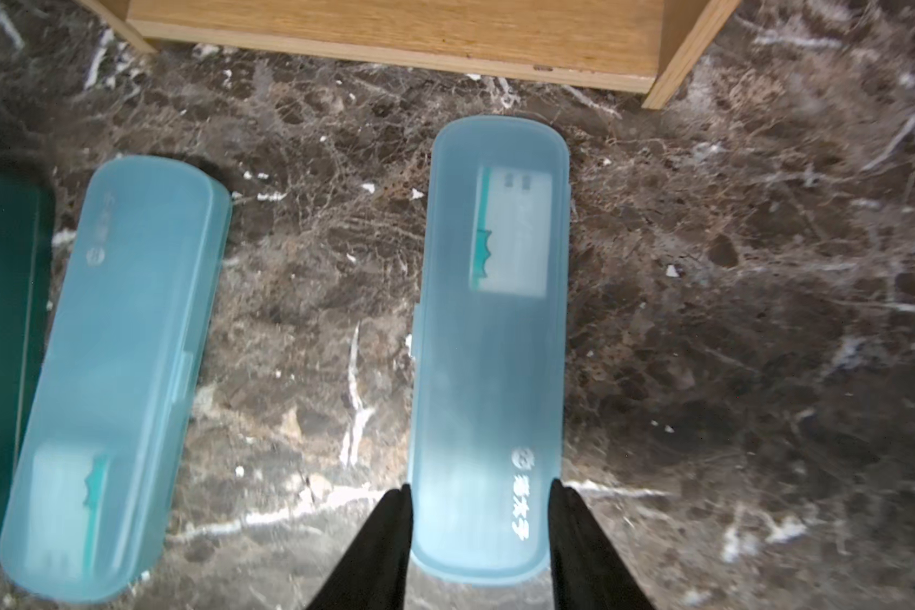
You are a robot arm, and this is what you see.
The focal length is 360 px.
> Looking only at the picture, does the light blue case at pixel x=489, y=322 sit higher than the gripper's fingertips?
yep
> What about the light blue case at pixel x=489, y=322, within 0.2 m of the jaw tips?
yep
